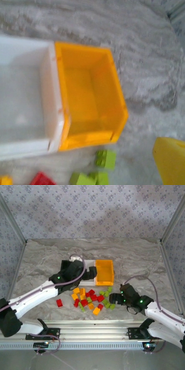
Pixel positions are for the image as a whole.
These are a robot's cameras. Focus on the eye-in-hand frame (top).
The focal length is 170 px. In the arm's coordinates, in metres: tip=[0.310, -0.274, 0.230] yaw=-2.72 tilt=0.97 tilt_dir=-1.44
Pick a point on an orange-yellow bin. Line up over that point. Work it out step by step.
Orange-yellow bin: at (117, 105)
Going straight down, the gripper lands at: (23, 158)
Gap right in the image ≈ 0.152 m
Gap up in the image ≈ 0.091 m
Image right, in the arm's axes = (cos(yaw), sin(yaw)) = (cos(-2.72), sin(-2.72)) = (-0.912, -0.409)
Image up, in the arm's axes = (-sin(yaw), cos(yaw)) = (0.409, -0.912)
Move = gap right × image right + gap up × image up = 0.152 × (-0.912, -0.409) + 0.091 × (0.409, -0.912) = (-0.101, -0.145) m
Goal = tip + move = (0.310, -0.274) + (-0.101, -0.145) = (0.209, -0.419) m
Length of the move = √((-0.101)² + (-0.145)²) = 0.177 m
Lined up already (within 0.02 m)? 0.177 ≥ 0.02, so no
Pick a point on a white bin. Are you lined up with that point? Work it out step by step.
White bin: at (12, 51)
Going straight down, the gripper lands at: (23, 158)
Gap right in the image ≈ -0.042 m
Gap up in the image ≈ 0.166 m
Image right, in the arm's axes = (cos(yaw), sin(yaw)) = (cos(-2.72), sin(-2.72)) = (-0.912, -0.409)
Image up, in the arm's axes = (-sin(yaw), cos(yaw)) = (0.409, -0.912)
Move = gap right × image right + gap up × image up = -0.042 × (-0.912, -0.409) + 0.166 × (0.409, -0.912) = (0.106, -0.134) m
Goal = tip + move = (0.310, -0.274) + (0.106, -0.134) = (0.416, -0.408) m
Length of the move = √(0.106² + (-0.134)²) = 0.171 m
Lined up (within 0.02 m)? 0.171 ≥ 0.02, so no
